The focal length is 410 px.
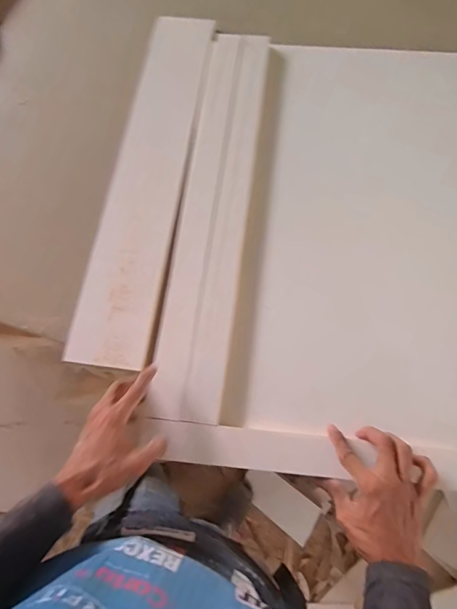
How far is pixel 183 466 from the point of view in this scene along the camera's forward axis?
122.7 centimetres

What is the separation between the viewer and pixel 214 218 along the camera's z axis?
0.654 m

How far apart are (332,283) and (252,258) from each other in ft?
0.471

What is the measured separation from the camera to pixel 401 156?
0.728m

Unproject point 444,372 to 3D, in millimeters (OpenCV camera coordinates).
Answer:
(320, 101, 603)

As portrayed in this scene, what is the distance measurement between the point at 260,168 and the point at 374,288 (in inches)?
10.88

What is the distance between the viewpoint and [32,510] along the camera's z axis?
40.7 cm

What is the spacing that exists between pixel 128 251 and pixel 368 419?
446 mm

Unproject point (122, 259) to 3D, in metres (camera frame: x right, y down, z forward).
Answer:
(-0.169, -0.072, 0.647)

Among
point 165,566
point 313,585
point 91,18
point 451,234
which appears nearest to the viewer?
point 165,566

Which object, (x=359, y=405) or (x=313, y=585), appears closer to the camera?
(x=359, y=405)

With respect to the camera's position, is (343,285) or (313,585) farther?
(313,585)

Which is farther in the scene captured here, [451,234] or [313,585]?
[313,585]

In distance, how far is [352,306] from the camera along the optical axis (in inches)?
26.15

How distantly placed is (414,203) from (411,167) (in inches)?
2.85

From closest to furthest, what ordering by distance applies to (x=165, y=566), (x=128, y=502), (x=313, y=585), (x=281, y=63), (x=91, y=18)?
(x=165, y=566) → (x=128, y=502) → (x=281, y=63) → (x=91, y=18) → (x=313, y=585)

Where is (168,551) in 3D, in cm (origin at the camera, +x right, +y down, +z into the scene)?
(-6.0, 24.8, 40.9)

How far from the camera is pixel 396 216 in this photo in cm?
70.1

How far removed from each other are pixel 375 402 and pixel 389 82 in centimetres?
59.8

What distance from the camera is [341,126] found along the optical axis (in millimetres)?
739

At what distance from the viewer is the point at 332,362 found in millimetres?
626

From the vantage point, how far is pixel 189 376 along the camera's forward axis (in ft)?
1.846

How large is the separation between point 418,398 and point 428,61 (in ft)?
2.081
